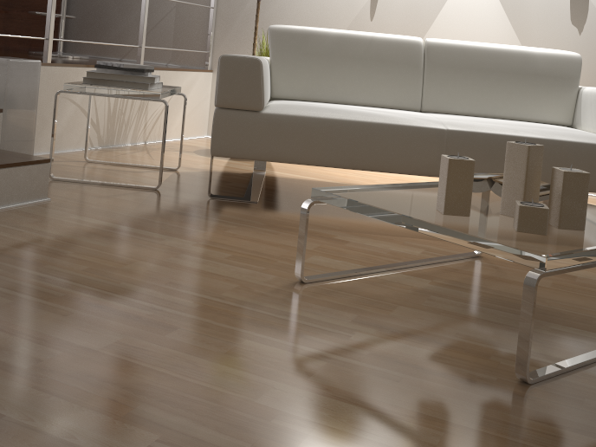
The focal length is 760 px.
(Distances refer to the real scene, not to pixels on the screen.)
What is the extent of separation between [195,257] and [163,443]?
1.02 m

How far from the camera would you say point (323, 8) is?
4582 mm

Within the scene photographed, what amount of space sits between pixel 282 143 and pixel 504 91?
1187 millimetres

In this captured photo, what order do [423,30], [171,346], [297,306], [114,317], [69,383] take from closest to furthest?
[69,383] → [171,346] → [114,317] → [297,306] → [423,30]

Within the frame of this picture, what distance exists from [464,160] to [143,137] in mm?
2934

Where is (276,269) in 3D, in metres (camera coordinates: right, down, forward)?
(-0.06, 0.12, 2.17)

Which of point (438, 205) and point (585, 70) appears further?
point (585, 70)

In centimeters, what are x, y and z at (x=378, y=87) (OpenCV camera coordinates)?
(37, -62, 342)

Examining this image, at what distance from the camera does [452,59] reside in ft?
11.3

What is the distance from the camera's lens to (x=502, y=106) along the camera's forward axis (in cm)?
344

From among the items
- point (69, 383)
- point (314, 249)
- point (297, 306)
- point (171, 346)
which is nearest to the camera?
point (69, 383)

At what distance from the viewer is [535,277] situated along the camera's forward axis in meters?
1.53

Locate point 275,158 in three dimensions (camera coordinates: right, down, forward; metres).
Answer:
(-0.08, -0.24, 2.88)

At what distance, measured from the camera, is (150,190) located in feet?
10.2

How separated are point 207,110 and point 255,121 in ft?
7.38

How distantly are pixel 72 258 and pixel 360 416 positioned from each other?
3.36 feet

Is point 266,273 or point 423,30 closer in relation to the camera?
point 266,273

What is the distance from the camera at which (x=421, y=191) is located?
2157mm

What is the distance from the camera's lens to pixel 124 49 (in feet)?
17.3

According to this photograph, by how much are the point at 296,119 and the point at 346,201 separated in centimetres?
97

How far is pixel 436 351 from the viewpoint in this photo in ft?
5.58

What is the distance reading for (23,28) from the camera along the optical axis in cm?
505
